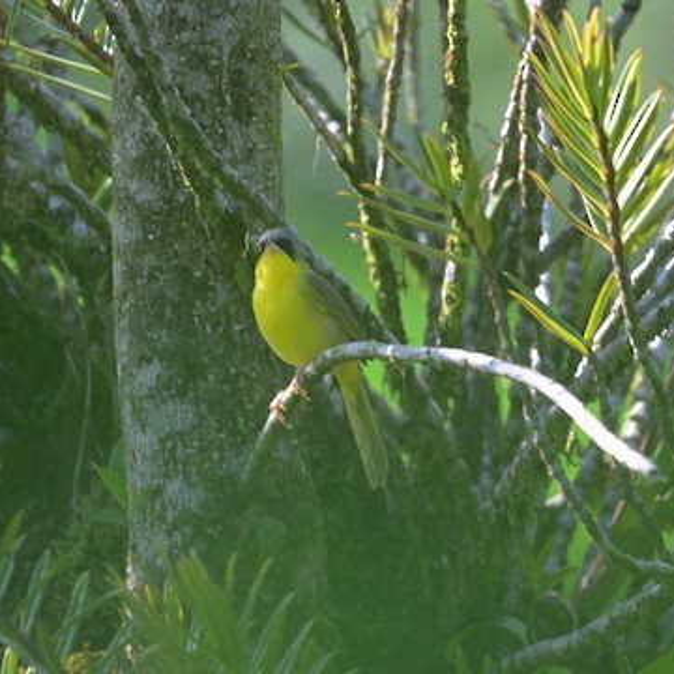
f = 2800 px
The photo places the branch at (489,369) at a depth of 4.1 feet.
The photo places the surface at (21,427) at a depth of 5.6 feet.
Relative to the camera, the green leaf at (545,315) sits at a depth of 4.3 feet.
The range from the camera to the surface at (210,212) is 4.8 feet.
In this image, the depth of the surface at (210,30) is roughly 4.9 feet.
